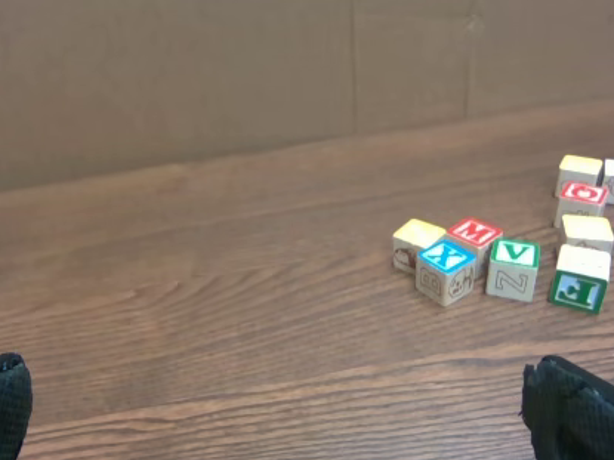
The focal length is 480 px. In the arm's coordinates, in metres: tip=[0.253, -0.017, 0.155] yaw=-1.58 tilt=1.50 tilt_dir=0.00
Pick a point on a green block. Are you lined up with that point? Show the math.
Green block: at (579, 290)
Where the gripper would land if lowered straight down: below the image
Offset right in the image ≈ 0.185 m
Offset up in the image ≈ 0.179 m
Image right, in the arm's axes = (cos(yaw), sin(yaw)) = (cos(-1.58), sin(-1.58)) = (-0.009, -1.000)
Image up, in the arm's axes = (-sin(yaw), cos(yaw)) = (1.000, -0.009)
Move = offset right × image right + offset up × image up = 0.185 × (-0.009, -1.000) + 0.179 × (1.000, -0.009) = (0.177, -0.187) m
Goal = tip + move = (0.253, -0.017) + (0.177, -0.187) = (0.430, -0.204) m
Distance to move = √(0.177² + (-0.187)²) = 0.257 m
Lined up (within 0.02 m)? 0.257 ≥ 0.02, so no
